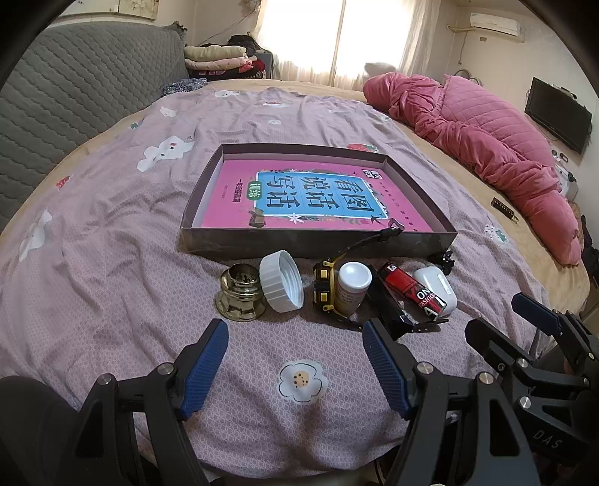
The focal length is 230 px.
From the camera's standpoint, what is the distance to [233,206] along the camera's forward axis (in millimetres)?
261

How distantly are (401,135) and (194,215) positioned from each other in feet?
2.18

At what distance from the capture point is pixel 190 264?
0.20m

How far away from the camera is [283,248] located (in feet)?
0.69

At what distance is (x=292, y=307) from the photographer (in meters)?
0.18

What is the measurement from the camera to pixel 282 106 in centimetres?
63.3

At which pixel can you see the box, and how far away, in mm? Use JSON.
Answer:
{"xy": [318, 245], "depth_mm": 214}

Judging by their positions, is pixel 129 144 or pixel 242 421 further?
pixel 129 144

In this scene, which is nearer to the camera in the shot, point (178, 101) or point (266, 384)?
point (266, 384)

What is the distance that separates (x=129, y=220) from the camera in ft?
0.80

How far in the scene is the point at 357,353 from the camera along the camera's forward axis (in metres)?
0.17

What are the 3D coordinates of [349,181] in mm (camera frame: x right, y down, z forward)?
(82, -124, 337)

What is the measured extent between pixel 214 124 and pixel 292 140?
0.23 metres

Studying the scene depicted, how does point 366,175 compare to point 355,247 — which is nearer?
point 355,247

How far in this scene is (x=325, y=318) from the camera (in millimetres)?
189

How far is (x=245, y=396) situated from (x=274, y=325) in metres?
0.06

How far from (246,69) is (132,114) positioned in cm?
124.9

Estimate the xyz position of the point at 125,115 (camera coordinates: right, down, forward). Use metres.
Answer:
(-0.751, -0.640, 0.634)
